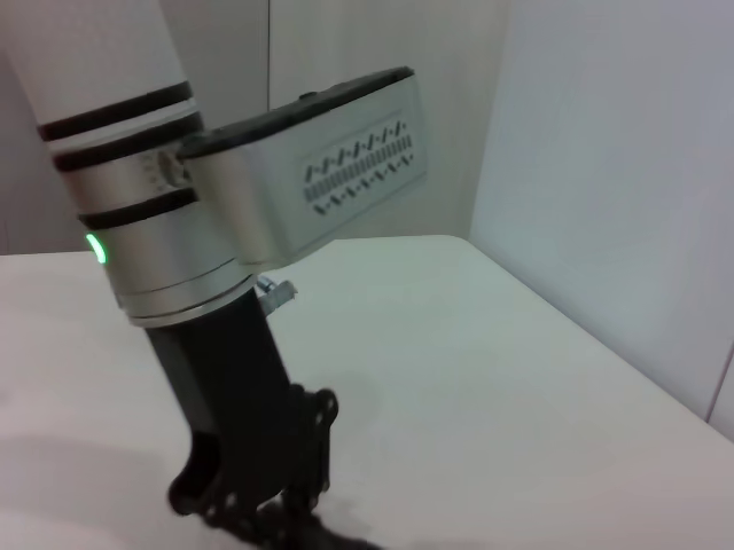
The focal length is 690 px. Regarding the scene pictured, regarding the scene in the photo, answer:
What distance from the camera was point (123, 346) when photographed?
21.07 inches

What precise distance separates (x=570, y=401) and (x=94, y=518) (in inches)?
13.36

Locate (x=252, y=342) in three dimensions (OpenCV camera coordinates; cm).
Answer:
(-4.9, 2.6, 27.8)

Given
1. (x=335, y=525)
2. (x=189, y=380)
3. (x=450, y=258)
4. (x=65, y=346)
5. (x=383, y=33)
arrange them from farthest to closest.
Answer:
1. (x=383, y=33)
2. (x=450, y=258)
3. (x=65, y=346)
4. (x=335, y=525)
5. (x=189, y=380)

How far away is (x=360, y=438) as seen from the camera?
1.514ft

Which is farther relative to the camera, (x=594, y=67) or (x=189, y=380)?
(x=594, y=67)

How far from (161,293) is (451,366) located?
0.341m

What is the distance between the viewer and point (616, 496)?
0.438 meters

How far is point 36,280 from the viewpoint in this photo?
62.4cm

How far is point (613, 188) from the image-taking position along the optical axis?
0.613 metres

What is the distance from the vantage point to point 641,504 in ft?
1.424

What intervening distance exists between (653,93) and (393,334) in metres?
0.288

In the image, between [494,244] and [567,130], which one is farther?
[494,244]

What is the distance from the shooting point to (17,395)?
469mm

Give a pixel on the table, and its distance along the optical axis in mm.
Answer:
(459, 343), 596 mm

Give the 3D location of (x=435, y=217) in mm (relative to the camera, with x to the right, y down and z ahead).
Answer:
(101, -101, 1157)

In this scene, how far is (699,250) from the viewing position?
534 millimetres

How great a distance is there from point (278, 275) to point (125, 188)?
43.7cm
